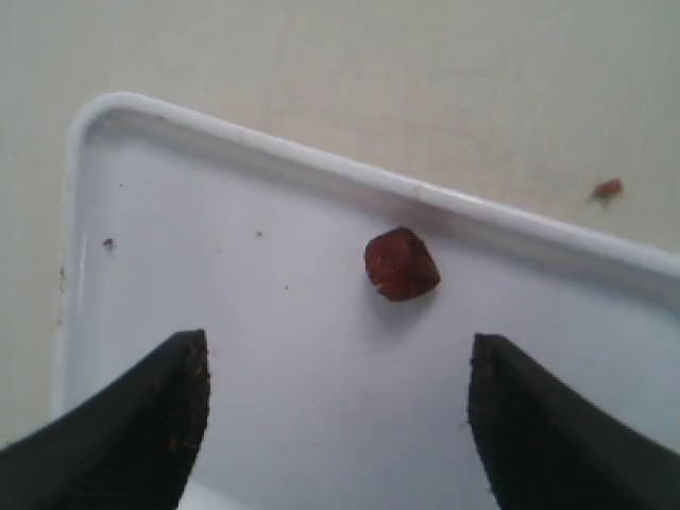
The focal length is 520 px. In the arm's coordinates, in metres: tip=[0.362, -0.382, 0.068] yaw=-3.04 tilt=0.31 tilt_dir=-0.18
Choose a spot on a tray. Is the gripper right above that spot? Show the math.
Tray: at (239, 228)
Where the gripper would land: (395, 281)
Error right in the image ≈ -0.070 m
Error up in the image ≈ 0.006 m
Image right, in the arm's axes = (cos(yaw), sin(yaw)) = (cos(-3.04), sin(-3.04)) = (-0.995, -0.101)
Image up, in the arm's axes = (-sin(yaw), cos(yaw)) = (0.101, -0.995)
Move = error right × image right + error up × image up = -0.070 × (-0.995, -0.101) + 0.006 × (0.101, -0.995) = (0.070, 0.001) m
Target = tip + move = (0.362, -0.382) + (0.070, 0.001) = (0.432, -0.381) m
Distance to move = √(0.070² + 0.001²) = 0.070 m
Lined up (within 0.02 m)? 0.070 ≥ 0.02, so no
